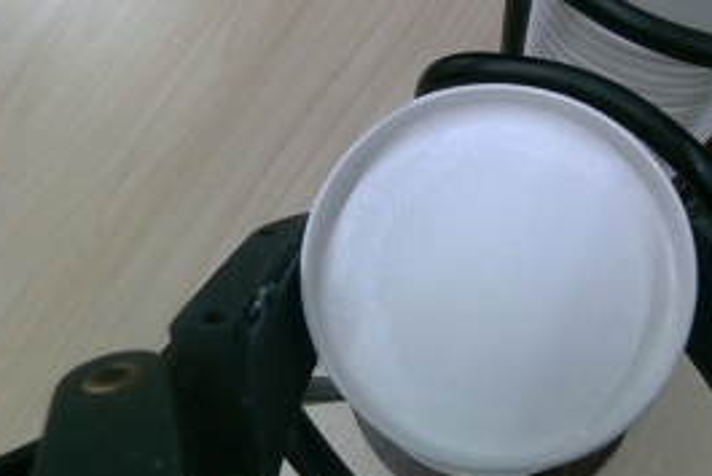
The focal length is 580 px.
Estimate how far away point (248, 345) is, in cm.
7.0
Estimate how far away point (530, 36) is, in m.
0.166
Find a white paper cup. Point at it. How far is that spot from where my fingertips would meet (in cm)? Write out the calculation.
Where the fingertips would meet: at (499, 248), depth ≈ 11.2 cm
White paper cup: at (498, 256), depth ≈ 8.1 cm
Forward = object depth - fingertip depth = 8.1 - 11.2 = -3.1 cm
Right of the fingertips ≈ -0.3 cm
Down from the fingertips ≈ -0.1 cm
Total distance = √(forward² + right² + down²) = √((-3.1)² + (-0.3)² + (-0.1)²) = 3.1 cm
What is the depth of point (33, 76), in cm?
26.8
